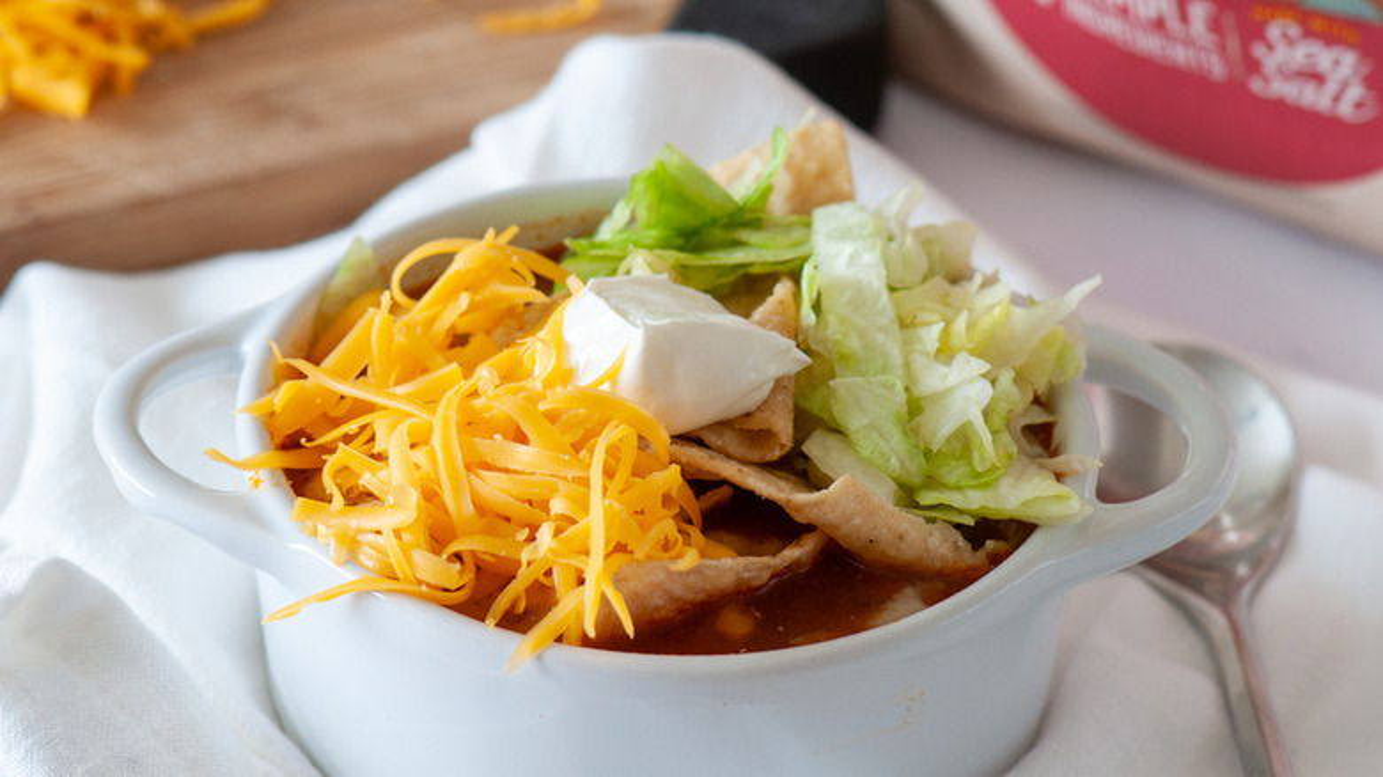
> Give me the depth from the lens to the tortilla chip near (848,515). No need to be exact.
323 mm.
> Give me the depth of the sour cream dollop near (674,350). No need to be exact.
324 mm.
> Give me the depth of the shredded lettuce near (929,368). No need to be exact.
350 mm.
